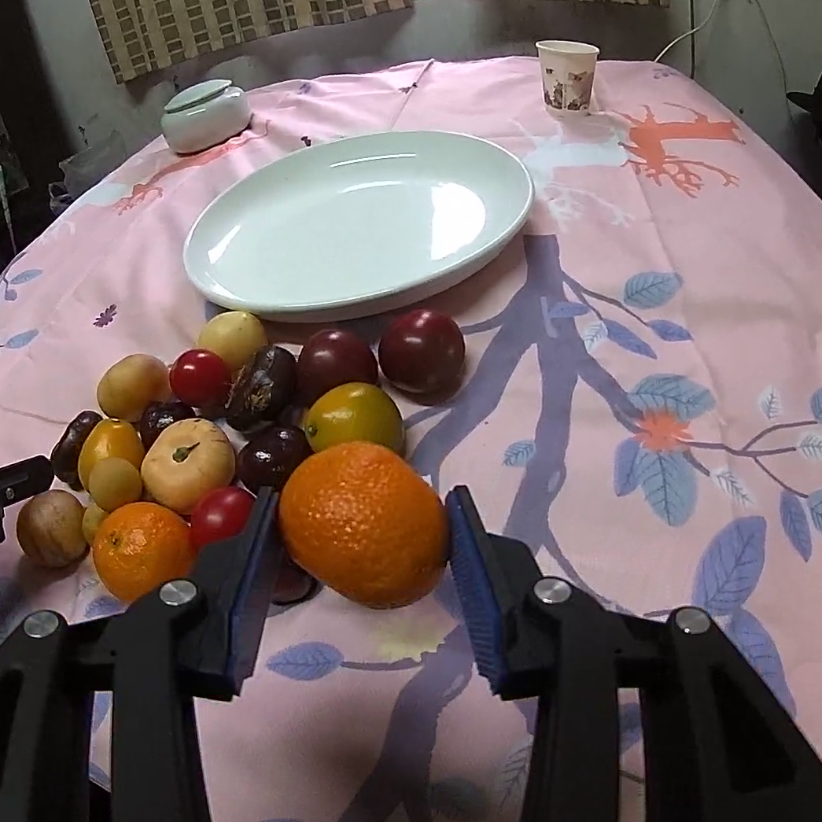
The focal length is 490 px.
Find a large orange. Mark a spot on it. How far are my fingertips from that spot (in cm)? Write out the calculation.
Where the fingertips would meet: at (372, 511), depth ~ 12.9 cm
Large orange: at (365, 523), depth ~ 10.5 cm
Ahead = object depth - fingertip depth = 10.5 - 12.9 = -2.4 cm
Right of the fingertips ~ -0.2 cm
Down from the fingertips ~ -0.4 cm
Straight-line distance = sqrt(ahead**2 + right**2 + down**2) = sqrt((-2.4)**2 + (-0.2)**2 + (-0.4)**2) = 2.4 cm
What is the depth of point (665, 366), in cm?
20.9
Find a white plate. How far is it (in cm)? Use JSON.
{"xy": [215, 256], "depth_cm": 34.5}
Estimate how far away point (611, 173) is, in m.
0.343
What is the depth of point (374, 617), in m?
0.160
